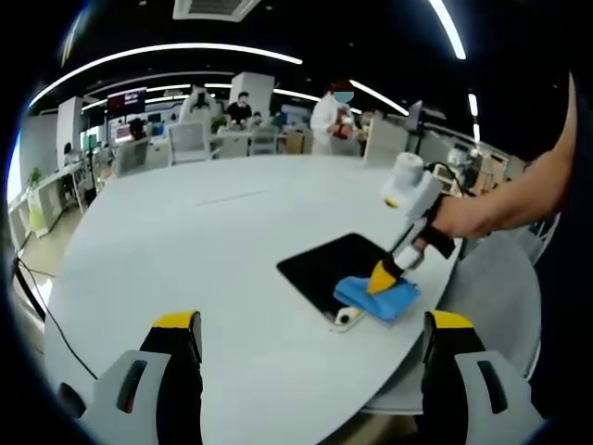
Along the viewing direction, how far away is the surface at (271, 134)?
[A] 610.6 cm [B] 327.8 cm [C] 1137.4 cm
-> B
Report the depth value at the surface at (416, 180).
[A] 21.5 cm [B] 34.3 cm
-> A
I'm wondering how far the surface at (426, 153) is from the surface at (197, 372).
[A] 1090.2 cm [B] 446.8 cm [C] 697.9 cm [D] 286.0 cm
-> C
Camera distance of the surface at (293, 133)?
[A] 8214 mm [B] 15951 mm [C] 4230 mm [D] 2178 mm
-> C
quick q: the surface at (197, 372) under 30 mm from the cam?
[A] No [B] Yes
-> A
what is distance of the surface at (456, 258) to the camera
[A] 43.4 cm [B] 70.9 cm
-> A
